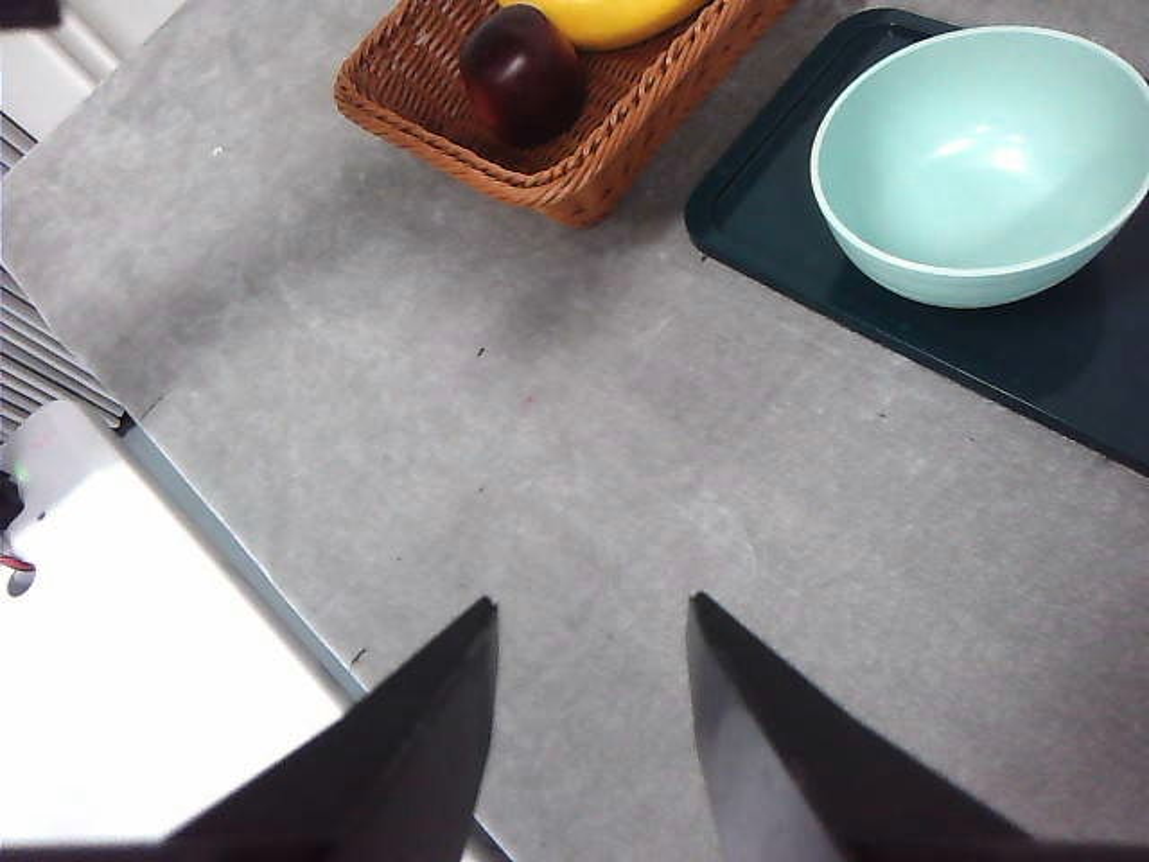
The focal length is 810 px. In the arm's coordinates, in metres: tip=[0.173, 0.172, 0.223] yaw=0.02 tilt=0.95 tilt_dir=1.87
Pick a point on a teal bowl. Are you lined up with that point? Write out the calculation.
Teal bowl: at (979, 162)
Going straight down, the gripper lands at: (792, 784)
Gap right in the picture ≈ 0.114 m
Gap up in the picture ≈ 0.246 m
Picture right, in the arm's axes = (cos(yaw), sin(yaw)) = (cos(0.02), sin(0.02)) = (1.000, 0.020)
Picture up, in the arm's axes = (-sin(yaw), cos(yaw)) = (-0.020, 1.000)
Move = gap right × picture right + gap up × picture up = 0.114 × (1.000, 0.020) + 0.246 × (-0.020, 1.000) = (0.109, 0.248) m
Target = tip + move = (0.173, 0.172) + (0.109, 0.248) = (0.282, 0.420) m
Length of the move = √(0.109² + 0.248²) = 0.271 m
Lined up (within 0.02 m)? 0.271 ≥ 0.02, so no
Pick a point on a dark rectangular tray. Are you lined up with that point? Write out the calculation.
Dark rectangular tray: at (1060, 354)
Going straight down, the gripper lands at: (792, 784)
Gap right in the picture ≈ 0.122 m
Gap up in the picture ≈ 0.150 m
Picture right, in the arm's axes = (cos(yaw), sin(yaw)) = (cos(0.02), sin(0.02)) = (1.000, 0.020)
Picture up, in the arm's axes = (-sin(yaw), cos(yaw)) = (-0.020, 1.000)
Move = gap right × picture right + gap up × picture up = 0.122 × (1.000, 0.020) + 0.150 × (-0.020, 1.000) = (0.119, 0.152) m
Target = tip + move = (0.173, 0.172) + (0.119, 0.152) = (0.292, 0.324) m
Length of the move = √(0.119² + 0.152²) = 0.193 m
Lined up (within 0.02 m)? 0.193 ≥ 0.02, so no
